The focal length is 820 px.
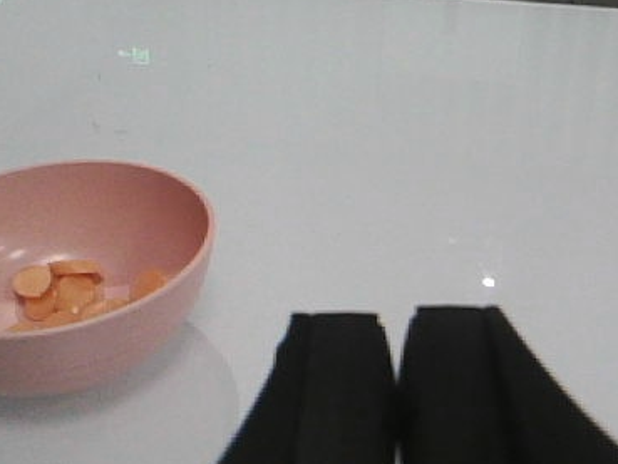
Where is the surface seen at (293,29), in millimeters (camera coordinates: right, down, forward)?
(-15, -190, 765)

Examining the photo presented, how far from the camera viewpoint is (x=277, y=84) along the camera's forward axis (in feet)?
2.13

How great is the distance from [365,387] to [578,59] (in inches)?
26.15

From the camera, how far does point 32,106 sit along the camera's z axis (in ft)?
2.01

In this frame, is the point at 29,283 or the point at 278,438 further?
the point at 29,283

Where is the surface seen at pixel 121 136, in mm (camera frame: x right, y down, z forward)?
(-128, -66, 573)

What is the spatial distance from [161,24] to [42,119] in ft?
0.71

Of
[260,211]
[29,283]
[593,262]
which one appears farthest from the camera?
[260,211]

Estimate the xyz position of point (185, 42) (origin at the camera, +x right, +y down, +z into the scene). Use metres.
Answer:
(-0.110, -0.168, 0.731)

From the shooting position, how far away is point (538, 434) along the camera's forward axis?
8.7 cm

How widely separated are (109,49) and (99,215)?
34.6cm

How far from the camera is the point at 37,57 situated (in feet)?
2.27

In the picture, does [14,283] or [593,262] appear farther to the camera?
[593,262]

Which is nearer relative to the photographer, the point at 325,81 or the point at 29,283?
the point at 29,283

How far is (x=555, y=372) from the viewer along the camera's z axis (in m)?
0.37

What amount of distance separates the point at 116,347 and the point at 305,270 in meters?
0.13

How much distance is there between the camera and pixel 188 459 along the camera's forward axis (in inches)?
13.11

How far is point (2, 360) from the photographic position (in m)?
0.31

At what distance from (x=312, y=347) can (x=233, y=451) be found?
0.02m

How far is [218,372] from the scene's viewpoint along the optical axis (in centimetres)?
37.3

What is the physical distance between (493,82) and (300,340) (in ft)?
1.90

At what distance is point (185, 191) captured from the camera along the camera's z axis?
39.3cm

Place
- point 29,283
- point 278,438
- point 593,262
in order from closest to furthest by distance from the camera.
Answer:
point 278,438 < point 29,283 < point 593,262
